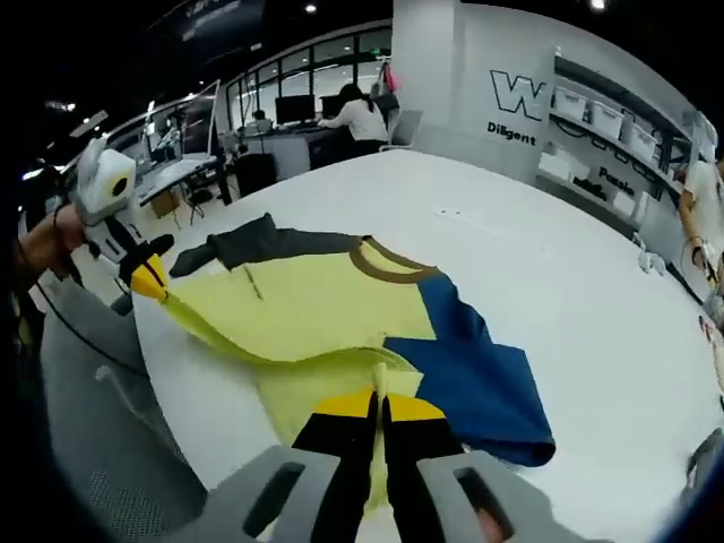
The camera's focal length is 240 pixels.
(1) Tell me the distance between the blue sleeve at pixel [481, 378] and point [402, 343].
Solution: Around 88 mm.
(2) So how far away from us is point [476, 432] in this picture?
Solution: About 155 mm from the camera.
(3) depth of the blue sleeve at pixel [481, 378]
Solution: It's 194 mm away.
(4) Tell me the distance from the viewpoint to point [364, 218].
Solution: Maybe 451 mm.
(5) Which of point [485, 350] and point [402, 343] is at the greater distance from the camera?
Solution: Point [402, 343], it's more distant.
